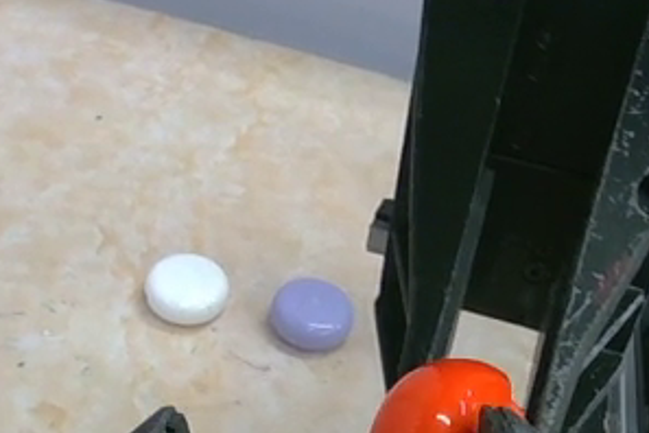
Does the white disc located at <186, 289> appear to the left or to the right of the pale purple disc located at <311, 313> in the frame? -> left
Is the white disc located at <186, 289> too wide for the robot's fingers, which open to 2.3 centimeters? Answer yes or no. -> yes
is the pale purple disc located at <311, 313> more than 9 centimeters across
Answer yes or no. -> no
